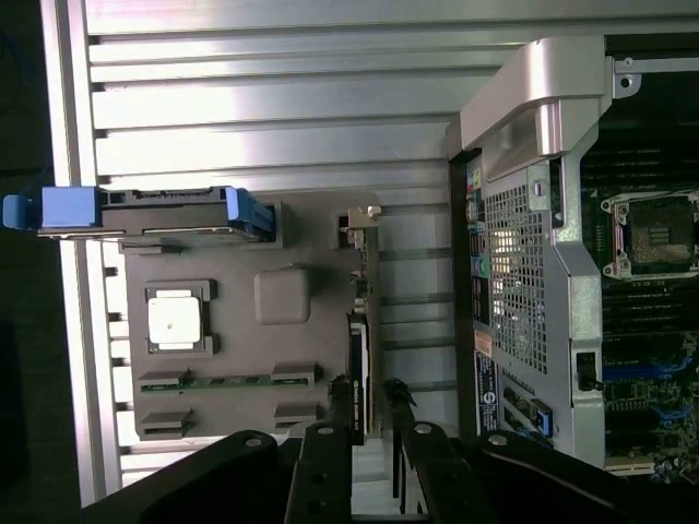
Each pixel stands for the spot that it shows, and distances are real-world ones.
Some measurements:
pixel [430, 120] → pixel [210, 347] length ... 0.272 m
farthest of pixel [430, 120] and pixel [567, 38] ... pixel [430, 120]
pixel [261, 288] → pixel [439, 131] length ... 0.232 m
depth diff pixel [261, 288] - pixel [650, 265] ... -0.134 m
